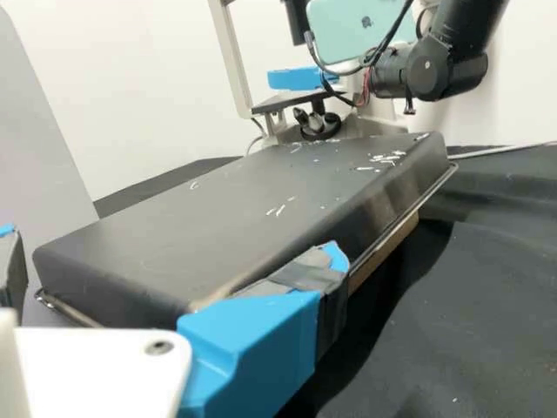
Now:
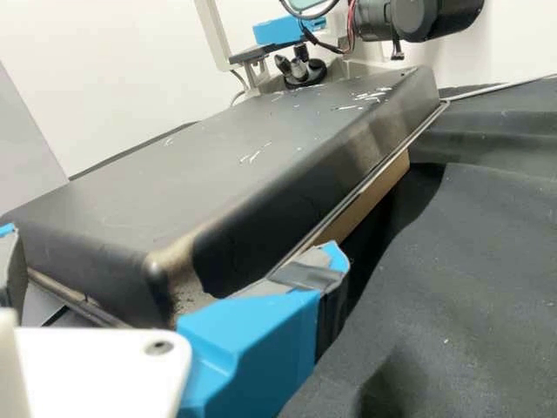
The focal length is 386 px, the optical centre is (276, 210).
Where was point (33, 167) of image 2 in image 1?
[68, 204]
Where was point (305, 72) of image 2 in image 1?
[322, 125]
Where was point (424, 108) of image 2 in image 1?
[434, 171]
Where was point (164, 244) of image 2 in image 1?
[203, 294]
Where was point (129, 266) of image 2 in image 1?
[172, 313]
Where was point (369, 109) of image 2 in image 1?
[385, 172]
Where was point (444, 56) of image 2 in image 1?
[451, 116]
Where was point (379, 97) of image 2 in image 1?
[394, 161]
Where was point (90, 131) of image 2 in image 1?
[108, 161]
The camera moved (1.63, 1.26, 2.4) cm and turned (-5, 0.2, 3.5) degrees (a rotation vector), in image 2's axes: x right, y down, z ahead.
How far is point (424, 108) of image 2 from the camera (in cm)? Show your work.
Match in image 1: (434, 171)
Lens distortion: small
With the camera's turn undone = (434, 171) rotated by (5, -0.2, -3.5) degrees = (431, 127)
Parallax in y = 127 - 108 = 19 px
Pixels from centre = 127 - 210 = -83 px
Depth = (focal length * move down - pixels from centre * move ahead) / parallax = (386 * 1.26 - (-83) * 2.4) / 19 = (486.36 - (-199.2)) / 19 = 685.56 / 19 = 36.1 cm
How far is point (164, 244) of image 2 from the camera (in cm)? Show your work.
Match in image 1: (203, 294)
Lens distortion: small
With the camera's turn undone = (203, 294) rotated by (5, -0.2, -3.5) degrees = (207, 264)
Parallax in x = 207 - 164 = 43 px
Pixels from centre = 207 - 276 = -69 px
Depth = (focal length * move right - pixels from centre * move ahead) / parallax = (386 * 1.63 - (-69) * 2.4) / 43 = (629.18 - (-165.6)) / 43 = 794.78 / 43 = 18.5 cm
